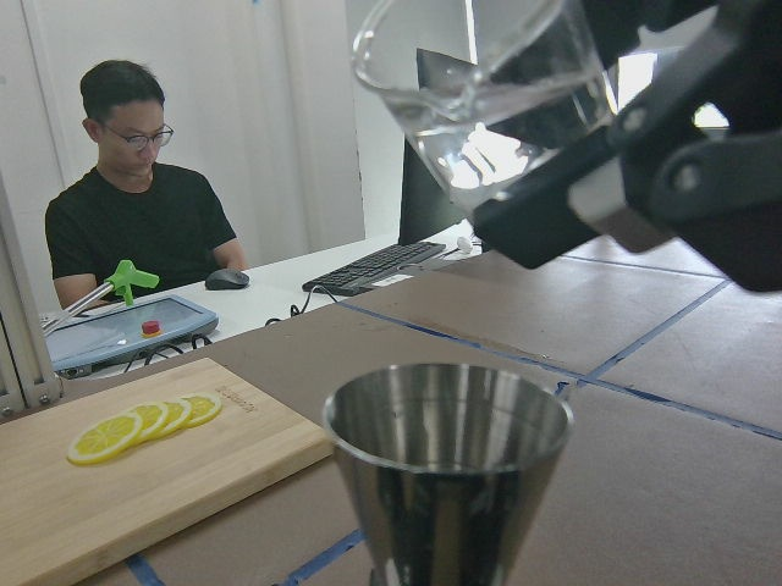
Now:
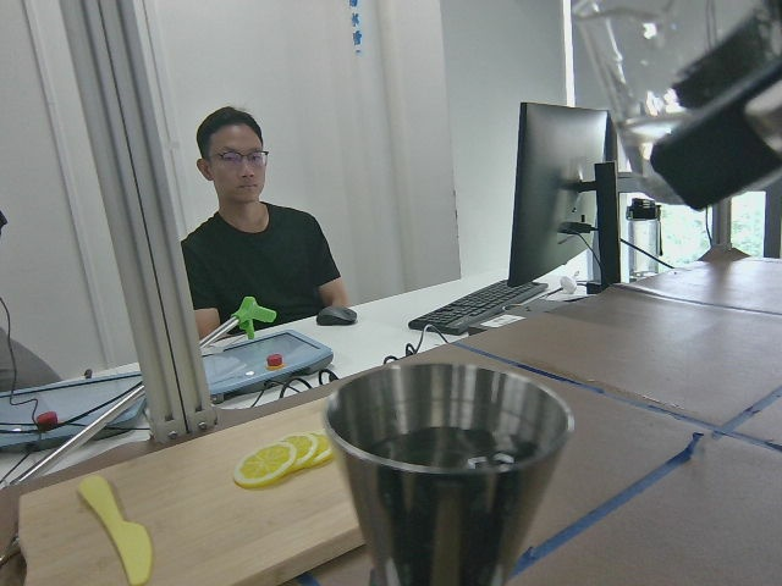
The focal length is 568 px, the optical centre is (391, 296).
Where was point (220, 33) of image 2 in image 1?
out of view
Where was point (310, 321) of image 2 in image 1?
[199, 286]
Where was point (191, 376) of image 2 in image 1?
[26, 345]
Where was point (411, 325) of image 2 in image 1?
[304, 287]
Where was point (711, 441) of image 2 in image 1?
[576, 389]
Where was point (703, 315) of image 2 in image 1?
[582, 270]
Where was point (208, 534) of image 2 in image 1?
[25, 519]
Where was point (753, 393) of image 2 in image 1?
[619, 342]
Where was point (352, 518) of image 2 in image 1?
[195, 490]
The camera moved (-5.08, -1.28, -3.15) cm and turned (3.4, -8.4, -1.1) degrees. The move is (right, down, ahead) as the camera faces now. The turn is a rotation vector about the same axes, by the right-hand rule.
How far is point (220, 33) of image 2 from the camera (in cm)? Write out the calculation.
Match in image 1: out of view, so can't triangulate
Estimated depth ≈ 245.1 cm
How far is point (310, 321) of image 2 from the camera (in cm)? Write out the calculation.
Match in image 1: (199, 286)
Lens distortion: small
Without the rotation = (199, 286) rotated by (-3.4, 8.4, 1.1) degrees = (288, 317)
Disparity in x = 288 − 310 = -22 px
Pixels from centre = 288 − 391 = -103 px
Depth = (focal length × move right − pixels from centre × move ahead) ÷ disparity = (568 × (-5.08) − (-103) × (-3.15)) ÷ (-22) = (-2885.44 − 324.45) ÷ (-22) = -3209.89 ÷ (-22) = 145.9 cm
